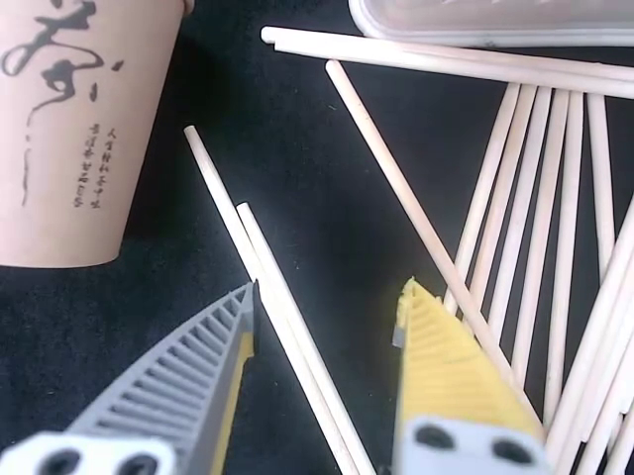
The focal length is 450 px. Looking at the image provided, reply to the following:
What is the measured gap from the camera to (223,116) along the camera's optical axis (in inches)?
6.96

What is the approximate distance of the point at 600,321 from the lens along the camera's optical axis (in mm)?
168

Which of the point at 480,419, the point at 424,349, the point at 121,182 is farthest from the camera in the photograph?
the point at 121,182

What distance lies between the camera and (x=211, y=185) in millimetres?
174

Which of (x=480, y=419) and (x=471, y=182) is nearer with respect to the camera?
(x=480, y=419)

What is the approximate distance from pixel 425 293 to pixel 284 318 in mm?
61

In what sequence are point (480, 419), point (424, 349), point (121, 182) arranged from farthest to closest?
point (121, 182), point (424, 349), point (480, 419)

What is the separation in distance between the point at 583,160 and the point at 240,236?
13.4cm

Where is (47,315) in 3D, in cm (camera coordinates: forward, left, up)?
(17.5, 10.0, -3.2)

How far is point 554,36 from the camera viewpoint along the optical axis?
0.165 meters

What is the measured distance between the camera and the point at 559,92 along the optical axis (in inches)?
6.78

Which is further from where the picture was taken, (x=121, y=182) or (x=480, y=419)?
(x=121, y=182)

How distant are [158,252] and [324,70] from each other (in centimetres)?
9.6

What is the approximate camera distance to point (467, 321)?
169 millimetres

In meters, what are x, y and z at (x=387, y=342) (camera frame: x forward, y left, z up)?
(0.172, -0.031, -0.042)

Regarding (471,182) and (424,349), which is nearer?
(424,349)

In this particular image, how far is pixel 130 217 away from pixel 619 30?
194 mm

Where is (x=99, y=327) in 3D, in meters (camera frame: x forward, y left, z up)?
(0.174, 0.079, -0.037)

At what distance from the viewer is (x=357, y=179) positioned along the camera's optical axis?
0.572 ft

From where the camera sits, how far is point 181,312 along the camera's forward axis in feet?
0.570

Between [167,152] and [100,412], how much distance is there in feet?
0.376

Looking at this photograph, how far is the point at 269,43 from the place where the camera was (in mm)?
177

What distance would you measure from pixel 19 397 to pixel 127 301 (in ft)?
0.182
